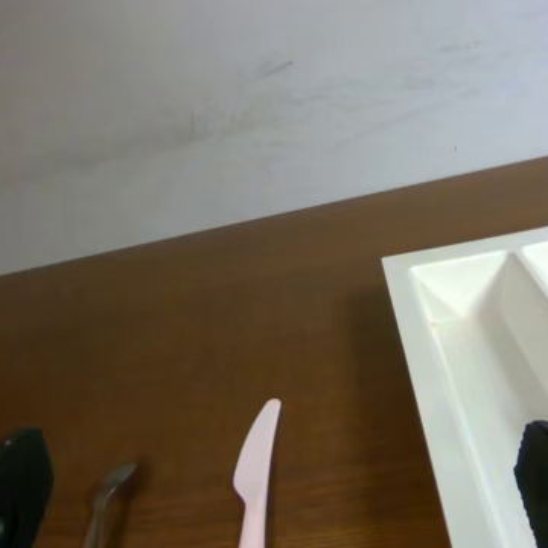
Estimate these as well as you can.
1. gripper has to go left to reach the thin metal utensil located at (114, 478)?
yep
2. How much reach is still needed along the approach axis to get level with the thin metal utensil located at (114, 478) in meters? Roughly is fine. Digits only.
0.15
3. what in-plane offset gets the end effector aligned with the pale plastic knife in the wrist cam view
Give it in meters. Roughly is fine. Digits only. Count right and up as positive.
(-0.02, -0.16)
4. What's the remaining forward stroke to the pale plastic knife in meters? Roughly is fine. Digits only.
0.14
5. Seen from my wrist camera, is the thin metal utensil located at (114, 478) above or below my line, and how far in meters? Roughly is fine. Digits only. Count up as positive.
-0.18
